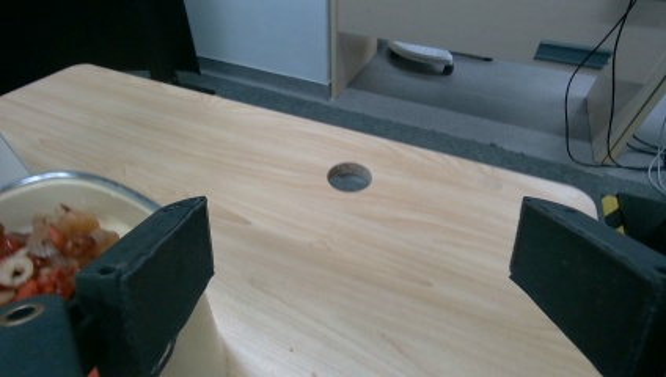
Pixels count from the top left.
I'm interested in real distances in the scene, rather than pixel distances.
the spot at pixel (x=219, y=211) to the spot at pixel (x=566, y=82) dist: 206 cm
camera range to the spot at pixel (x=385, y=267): 30 cm
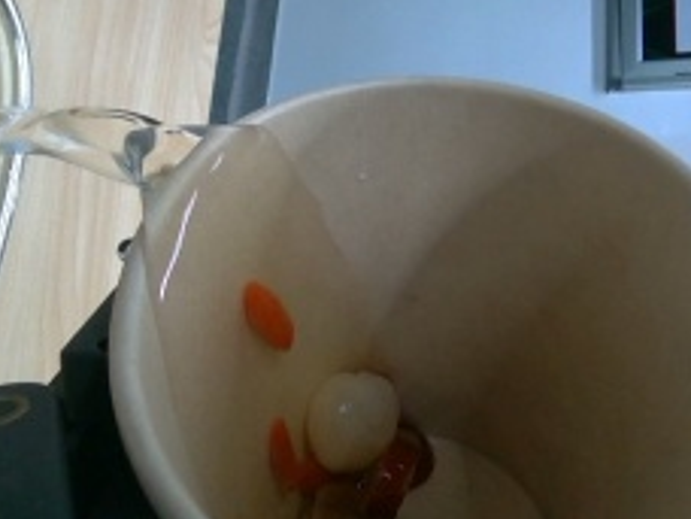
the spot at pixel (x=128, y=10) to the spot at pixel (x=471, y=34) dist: 127 cm
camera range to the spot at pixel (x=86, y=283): 38 cm
